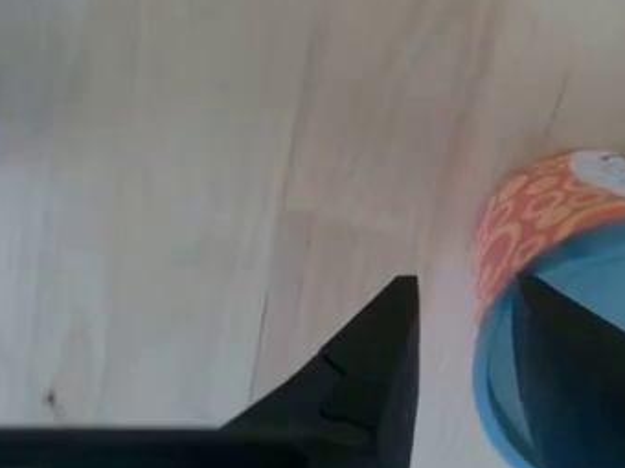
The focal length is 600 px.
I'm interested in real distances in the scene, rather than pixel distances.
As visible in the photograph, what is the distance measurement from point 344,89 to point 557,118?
57 mm

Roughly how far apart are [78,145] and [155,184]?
25 mm

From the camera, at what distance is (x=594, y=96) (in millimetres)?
144

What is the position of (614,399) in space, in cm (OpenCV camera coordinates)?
(3.3, 1.8, 6.2)

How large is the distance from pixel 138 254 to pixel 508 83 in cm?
11.9

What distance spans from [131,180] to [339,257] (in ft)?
0.210

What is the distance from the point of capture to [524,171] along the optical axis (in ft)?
0.492

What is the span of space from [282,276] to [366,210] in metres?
0.033

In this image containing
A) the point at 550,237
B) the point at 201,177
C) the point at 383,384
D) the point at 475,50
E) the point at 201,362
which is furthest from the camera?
the point at 201,362

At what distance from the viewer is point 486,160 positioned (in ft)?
0.513

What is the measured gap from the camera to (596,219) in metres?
0.102

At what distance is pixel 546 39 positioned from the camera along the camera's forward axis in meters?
0.142

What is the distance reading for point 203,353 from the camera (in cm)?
19.7

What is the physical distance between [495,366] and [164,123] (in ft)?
0.372

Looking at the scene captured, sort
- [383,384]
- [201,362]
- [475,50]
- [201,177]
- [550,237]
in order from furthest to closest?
[201,362]
[201,177]
[475,50]
[550,237]
[383,384]

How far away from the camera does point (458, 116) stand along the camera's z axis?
15.4 centimetres

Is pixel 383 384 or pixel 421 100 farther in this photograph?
pixel 421 100

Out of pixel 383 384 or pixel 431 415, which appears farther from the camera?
pixel 431 415

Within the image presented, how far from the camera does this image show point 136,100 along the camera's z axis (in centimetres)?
17.3

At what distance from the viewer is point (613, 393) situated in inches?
2.45

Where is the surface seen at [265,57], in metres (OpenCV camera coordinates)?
(-0.012, -0.047, 0.161)

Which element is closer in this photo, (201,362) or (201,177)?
(201,177)

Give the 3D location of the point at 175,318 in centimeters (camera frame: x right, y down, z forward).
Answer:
(-4.1, 2.6, 19.5)
